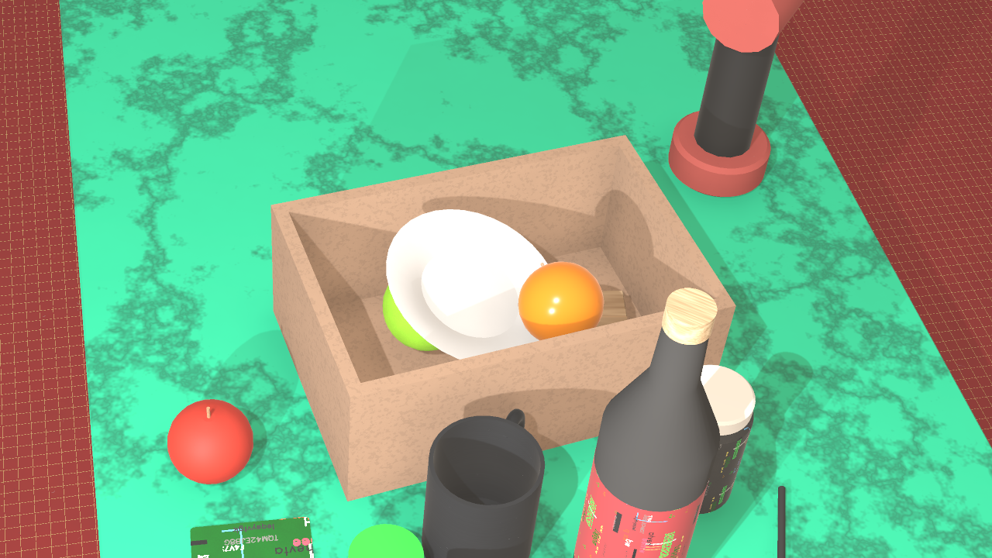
est. distance the plate at pixel 462,280 to the surface at 139,264: 0.9 feet
which nearer the bottle at pixel 655,446 or the surface at 139,264: the bottle at pixel 655,446
the mug at pixel 486,477 range from camera: 3.9 feet
front-most of the surface at 593,545, the surface at 555,222: the surface at 593,545
range to the plate at pixel 462,280: 4.0 feet
lens-to-surface at 680,245 distance: 4.1 feet
measured depth of the surface at 7,346: 7.0 feet
the surface at 421,294 camera depth: 4.0 feet
